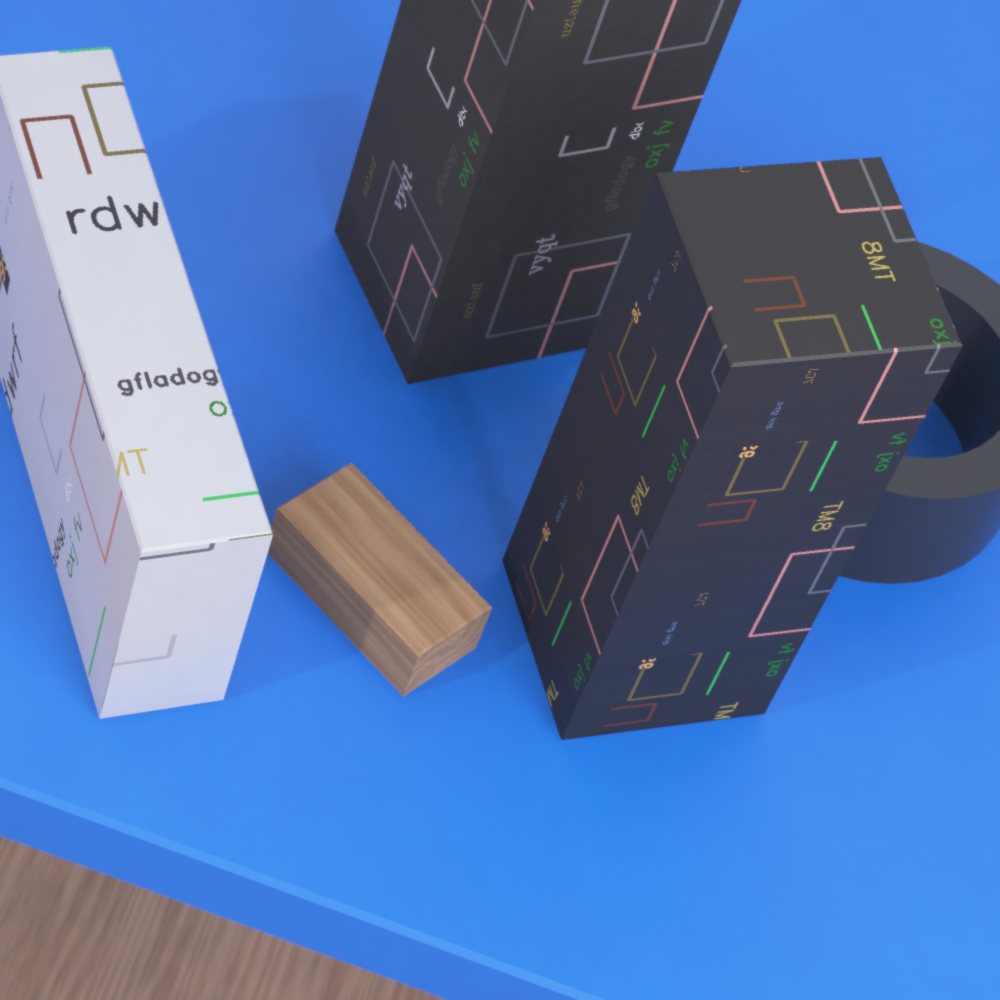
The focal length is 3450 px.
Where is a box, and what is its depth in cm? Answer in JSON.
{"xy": [119, 394], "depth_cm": 98.0}
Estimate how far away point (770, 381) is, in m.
0.92
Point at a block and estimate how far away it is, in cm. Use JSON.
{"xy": [377, 578], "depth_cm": 104.3}
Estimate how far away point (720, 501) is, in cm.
96.0
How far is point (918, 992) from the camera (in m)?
1.03
